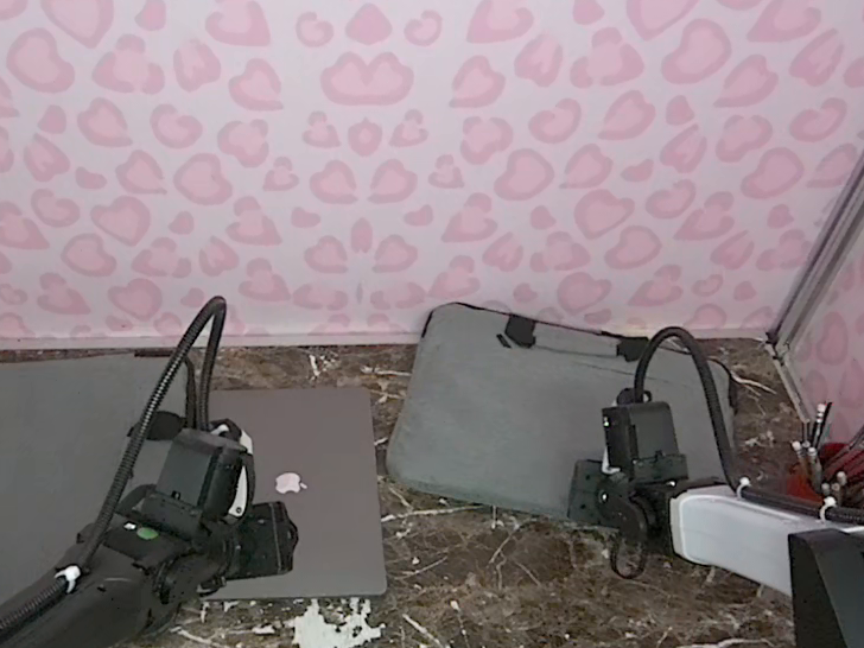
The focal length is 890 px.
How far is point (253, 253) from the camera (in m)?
1.164
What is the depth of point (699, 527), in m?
0.705
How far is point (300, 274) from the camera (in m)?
1.187
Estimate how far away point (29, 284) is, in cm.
120.2
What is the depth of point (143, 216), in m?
1.122
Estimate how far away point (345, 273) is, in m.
1.189
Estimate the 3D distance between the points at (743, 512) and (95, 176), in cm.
80.2
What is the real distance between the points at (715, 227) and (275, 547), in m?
0.738
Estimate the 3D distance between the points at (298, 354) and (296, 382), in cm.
5.8
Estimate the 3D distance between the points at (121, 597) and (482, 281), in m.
0.773
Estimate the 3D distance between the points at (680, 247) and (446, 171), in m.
0.335
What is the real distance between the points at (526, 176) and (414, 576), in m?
0.503
